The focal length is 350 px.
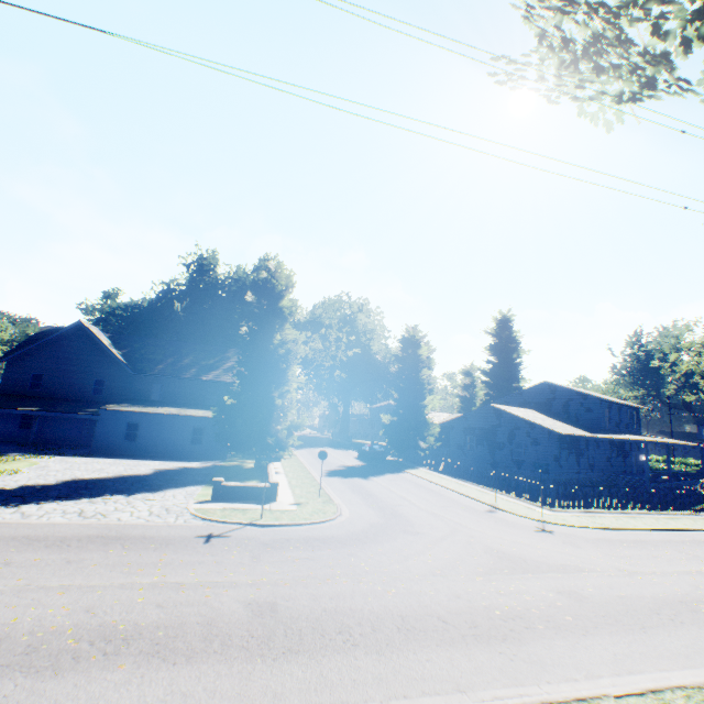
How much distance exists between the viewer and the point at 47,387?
3189cm

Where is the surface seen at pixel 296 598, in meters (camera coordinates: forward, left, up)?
(7.93, 1.25, -5.56)

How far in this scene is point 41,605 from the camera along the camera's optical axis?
691 cm

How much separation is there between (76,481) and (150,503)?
619 centimetres

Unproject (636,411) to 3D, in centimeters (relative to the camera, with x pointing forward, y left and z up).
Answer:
(4022, -3249, -685)

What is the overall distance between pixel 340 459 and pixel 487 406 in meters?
15.8

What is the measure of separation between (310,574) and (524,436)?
27.0 m

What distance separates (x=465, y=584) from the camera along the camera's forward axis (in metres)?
9.35

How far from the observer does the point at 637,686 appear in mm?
5801

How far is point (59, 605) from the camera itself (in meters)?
6.95

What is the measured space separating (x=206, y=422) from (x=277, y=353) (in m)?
9.74

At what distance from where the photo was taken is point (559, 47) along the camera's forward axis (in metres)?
7.13

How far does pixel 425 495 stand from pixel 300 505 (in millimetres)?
8588

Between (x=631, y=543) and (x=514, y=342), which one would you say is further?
(x=514, y=342)

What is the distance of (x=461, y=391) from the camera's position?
72375mm

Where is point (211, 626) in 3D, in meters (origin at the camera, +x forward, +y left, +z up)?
(6.69, 2.66, -5.21)

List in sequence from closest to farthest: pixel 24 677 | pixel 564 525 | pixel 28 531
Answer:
1. pixel 24 677
2. pixel 28 531
3. pixel 564 525

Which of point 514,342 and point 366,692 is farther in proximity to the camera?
point 514,342

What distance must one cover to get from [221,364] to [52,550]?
29291mm

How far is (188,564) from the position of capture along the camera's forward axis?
30.2 feet

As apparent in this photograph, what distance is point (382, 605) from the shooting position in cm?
795

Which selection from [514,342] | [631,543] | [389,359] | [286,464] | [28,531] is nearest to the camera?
[28,531]

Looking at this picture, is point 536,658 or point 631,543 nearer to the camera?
point 536,658
